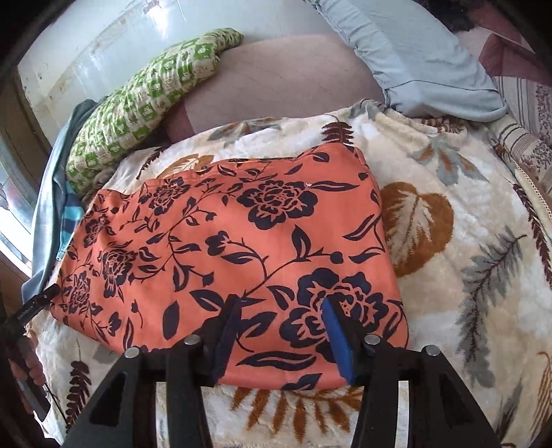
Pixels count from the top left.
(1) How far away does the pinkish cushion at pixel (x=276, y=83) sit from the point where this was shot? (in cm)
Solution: 36.3 cm.
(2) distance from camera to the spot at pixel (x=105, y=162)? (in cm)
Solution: 36.9 cm.
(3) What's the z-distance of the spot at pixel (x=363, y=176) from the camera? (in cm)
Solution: 20.4 cm.
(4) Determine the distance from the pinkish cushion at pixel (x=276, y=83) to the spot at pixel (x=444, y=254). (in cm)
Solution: 44.3 cm.
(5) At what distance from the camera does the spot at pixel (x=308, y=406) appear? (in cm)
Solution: 12.3 cm.
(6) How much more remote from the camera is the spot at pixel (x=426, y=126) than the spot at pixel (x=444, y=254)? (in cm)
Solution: 11.2 cm.
